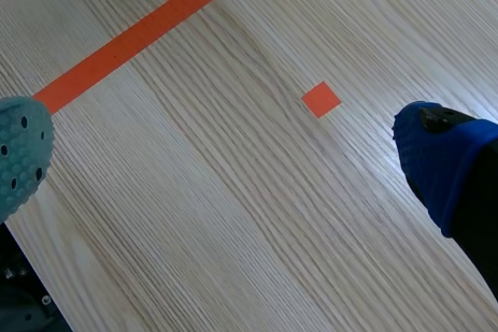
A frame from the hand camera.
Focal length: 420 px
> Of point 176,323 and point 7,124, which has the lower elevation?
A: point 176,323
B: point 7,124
A
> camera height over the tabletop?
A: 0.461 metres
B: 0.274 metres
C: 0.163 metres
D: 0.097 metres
B
